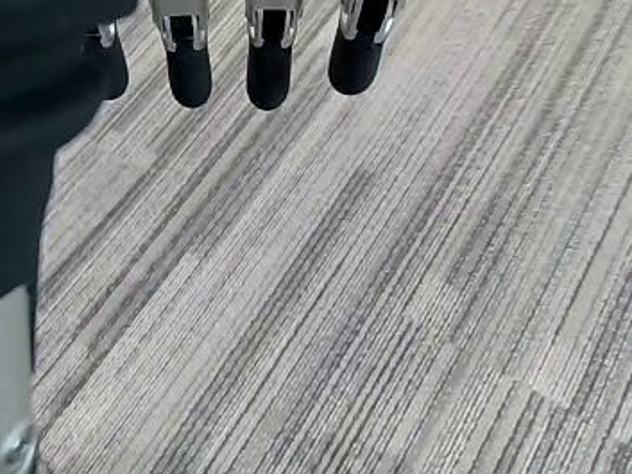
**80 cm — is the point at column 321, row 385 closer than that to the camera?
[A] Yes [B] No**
[A]

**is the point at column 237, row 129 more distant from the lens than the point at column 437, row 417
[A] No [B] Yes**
[B]

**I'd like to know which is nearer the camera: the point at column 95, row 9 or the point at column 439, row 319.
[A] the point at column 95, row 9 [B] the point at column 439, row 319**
[A]

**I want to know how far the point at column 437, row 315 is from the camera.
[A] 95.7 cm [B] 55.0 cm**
[B]

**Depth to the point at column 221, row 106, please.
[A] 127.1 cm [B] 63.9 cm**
[B]

